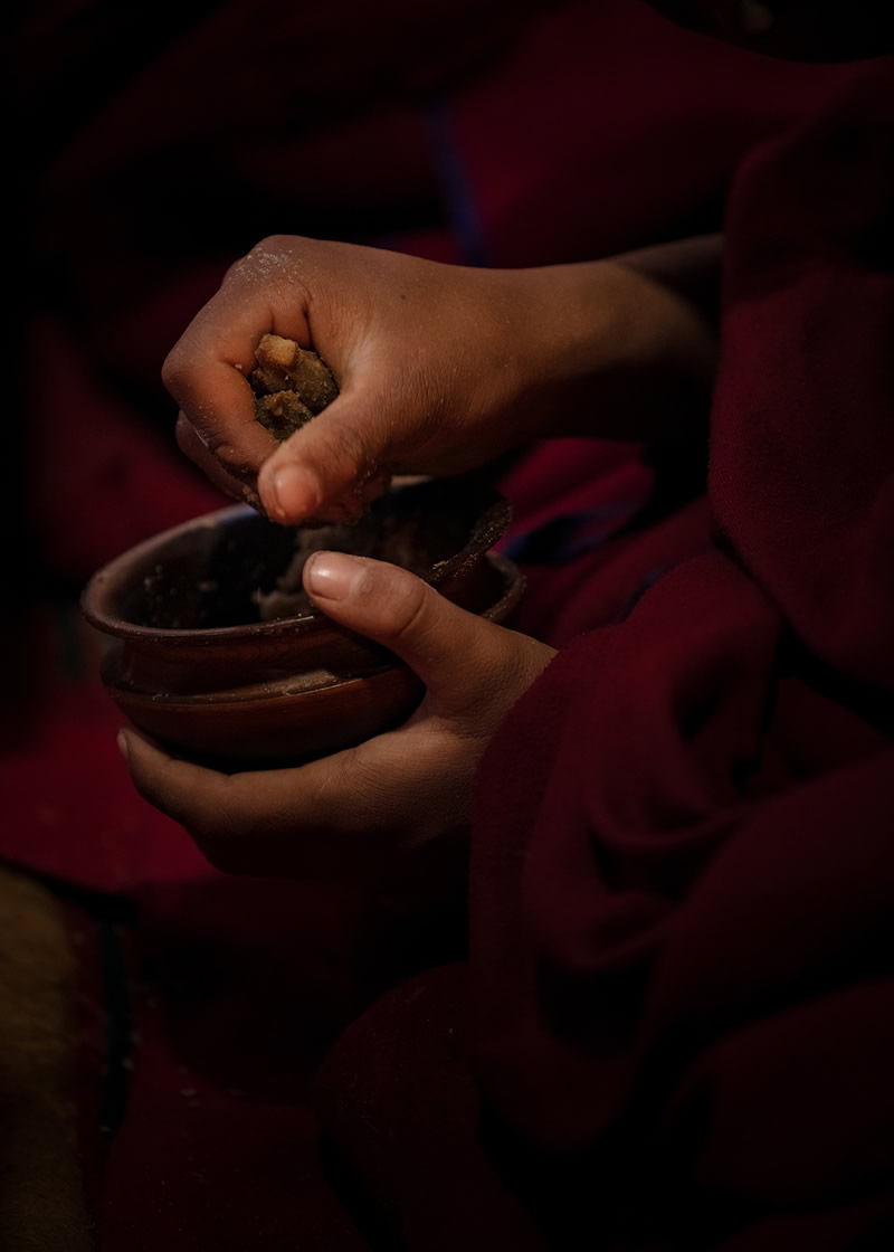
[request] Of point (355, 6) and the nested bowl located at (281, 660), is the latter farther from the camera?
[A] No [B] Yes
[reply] A
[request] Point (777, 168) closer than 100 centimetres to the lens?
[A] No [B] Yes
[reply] B
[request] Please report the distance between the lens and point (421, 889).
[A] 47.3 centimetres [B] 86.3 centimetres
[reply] A
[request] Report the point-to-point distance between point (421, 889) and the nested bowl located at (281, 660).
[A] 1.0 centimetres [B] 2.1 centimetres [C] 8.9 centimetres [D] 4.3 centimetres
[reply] C
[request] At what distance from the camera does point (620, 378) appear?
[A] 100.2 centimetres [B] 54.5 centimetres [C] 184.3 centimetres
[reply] B
